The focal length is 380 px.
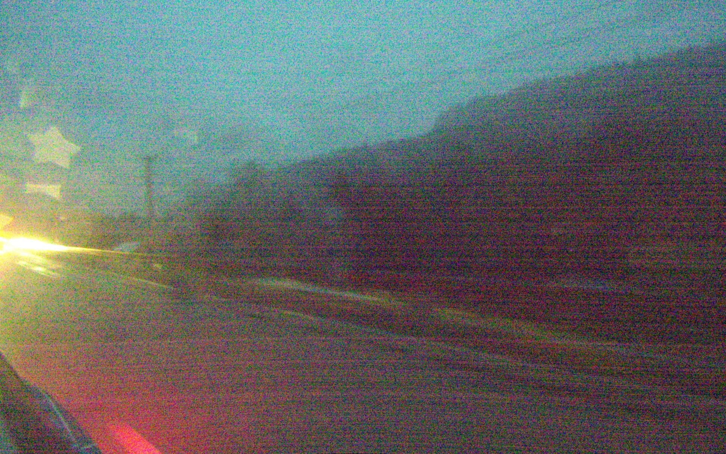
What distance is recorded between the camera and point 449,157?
21208mm

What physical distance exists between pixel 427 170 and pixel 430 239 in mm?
5145

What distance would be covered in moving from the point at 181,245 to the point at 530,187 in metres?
39.9

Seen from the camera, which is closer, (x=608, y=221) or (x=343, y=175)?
(x=608, y=221)

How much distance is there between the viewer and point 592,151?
19.4 metres

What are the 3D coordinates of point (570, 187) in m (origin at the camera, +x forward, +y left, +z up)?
(16.00, -9.03, 1.57)

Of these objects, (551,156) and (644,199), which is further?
(551,156)

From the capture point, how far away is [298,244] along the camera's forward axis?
28057mm

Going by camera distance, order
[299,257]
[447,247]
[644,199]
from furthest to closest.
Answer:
1. [299,257]
2. [447,247]
3. [644,199]

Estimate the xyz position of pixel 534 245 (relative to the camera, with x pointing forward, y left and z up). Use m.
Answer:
(16.43, -7.69, -0.85)

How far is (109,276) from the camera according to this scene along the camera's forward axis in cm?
1349

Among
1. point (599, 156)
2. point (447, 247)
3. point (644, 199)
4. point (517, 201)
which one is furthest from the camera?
point (447, 247)

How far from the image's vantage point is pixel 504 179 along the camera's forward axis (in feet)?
66.0

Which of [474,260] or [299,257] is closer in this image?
[474,260]

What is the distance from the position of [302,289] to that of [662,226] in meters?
17.8

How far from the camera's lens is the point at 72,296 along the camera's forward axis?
29.4ft

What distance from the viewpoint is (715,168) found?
13240 mm

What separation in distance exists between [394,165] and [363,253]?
589cm

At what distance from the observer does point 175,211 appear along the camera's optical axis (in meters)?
46.6

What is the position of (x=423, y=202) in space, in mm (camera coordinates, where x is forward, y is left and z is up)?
(22681, -3995, 1349)

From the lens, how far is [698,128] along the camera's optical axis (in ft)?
63.7

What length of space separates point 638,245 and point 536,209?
4173 mm

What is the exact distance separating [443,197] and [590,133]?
7.76 metres
